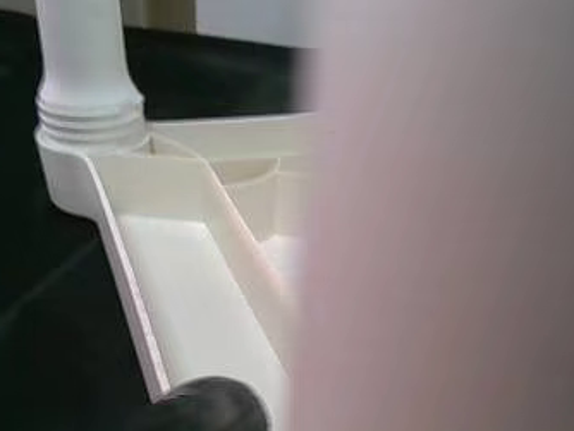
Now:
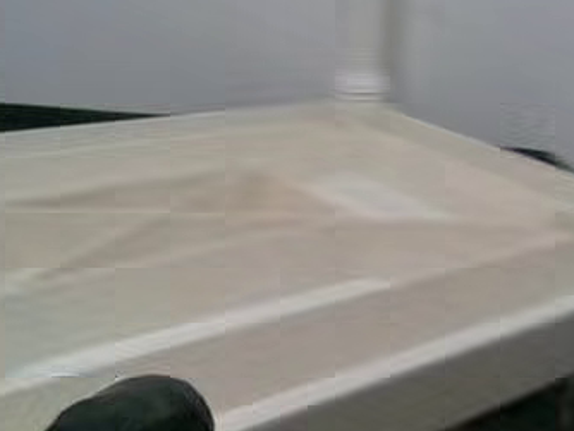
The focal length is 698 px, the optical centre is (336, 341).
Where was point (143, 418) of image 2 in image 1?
on the gripper
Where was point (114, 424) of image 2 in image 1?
on the gripper
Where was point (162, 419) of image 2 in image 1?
on the gripper
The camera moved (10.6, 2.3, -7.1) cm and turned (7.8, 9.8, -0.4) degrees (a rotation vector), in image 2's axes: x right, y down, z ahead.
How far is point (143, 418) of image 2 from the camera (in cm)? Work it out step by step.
Same point in image 1: it moves with the camera, so can't triangulate
Estimated depth: about 8.2 cm
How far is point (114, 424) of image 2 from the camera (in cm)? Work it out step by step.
Same point in image 1: it moves with the camera, so can't triangulate
Estimated depth: about 7.9 cm
